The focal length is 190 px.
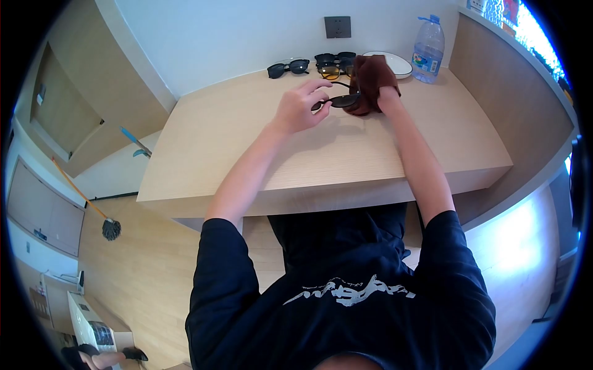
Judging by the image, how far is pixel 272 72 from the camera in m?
0.537

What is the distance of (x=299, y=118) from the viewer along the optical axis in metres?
0.325

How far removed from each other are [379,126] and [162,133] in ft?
2.250

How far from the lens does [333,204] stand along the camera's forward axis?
1.471ft

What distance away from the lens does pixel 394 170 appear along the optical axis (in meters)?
0.343

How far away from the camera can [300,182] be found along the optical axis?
0.368 meters

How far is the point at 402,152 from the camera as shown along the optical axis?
0.322m

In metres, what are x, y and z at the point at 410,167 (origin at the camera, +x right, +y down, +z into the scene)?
(0.216, -0.031, 0.307)

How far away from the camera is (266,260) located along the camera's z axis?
3.749 feet

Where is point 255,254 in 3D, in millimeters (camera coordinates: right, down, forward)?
(-257, 450, 1143)

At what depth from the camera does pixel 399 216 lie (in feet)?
1.778

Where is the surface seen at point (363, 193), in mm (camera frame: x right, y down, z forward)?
(152, 23, 407)

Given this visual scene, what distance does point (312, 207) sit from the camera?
458 millimetres

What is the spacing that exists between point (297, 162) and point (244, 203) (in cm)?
13.1
